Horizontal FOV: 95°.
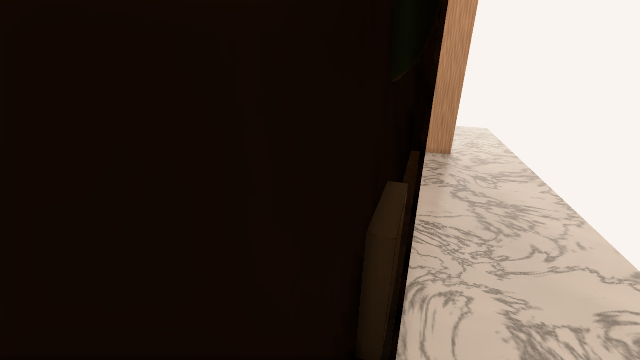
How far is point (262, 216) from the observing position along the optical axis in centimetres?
16.8

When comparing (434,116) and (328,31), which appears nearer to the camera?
(328,31)

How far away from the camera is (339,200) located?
0.339 metres

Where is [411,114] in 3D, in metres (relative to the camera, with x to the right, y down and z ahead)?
(0.549, -0.393, 1.769)

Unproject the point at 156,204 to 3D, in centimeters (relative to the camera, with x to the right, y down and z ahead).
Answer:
(-5.4, 0.8, 9.7)

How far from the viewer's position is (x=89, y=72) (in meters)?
0.073

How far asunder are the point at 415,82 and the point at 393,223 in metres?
1.301

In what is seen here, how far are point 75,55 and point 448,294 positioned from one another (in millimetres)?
1040

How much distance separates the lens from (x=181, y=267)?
11.2 centimetres

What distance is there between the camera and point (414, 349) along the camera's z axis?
0.732m

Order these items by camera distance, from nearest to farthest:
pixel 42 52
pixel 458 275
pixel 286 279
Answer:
pixel 42 52, pixel 286 279, pixel 458 275

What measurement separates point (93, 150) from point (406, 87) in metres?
1.124

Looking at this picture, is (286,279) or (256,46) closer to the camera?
(256,46)

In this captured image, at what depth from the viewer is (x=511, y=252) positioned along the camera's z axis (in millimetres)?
1150

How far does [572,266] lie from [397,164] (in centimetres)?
72.4

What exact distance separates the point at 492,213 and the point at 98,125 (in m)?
1.684

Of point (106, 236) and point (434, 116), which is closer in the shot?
point (106, 236)

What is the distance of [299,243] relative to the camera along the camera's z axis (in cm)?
23.3

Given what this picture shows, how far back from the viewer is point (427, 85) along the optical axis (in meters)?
2.450

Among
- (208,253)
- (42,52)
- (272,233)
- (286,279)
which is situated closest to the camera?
(42,52)

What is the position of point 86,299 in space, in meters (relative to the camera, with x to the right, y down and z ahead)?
(-0.063, 0.032, 0.080)

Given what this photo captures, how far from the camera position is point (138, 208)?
0.091m

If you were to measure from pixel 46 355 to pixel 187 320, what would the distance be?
51mm
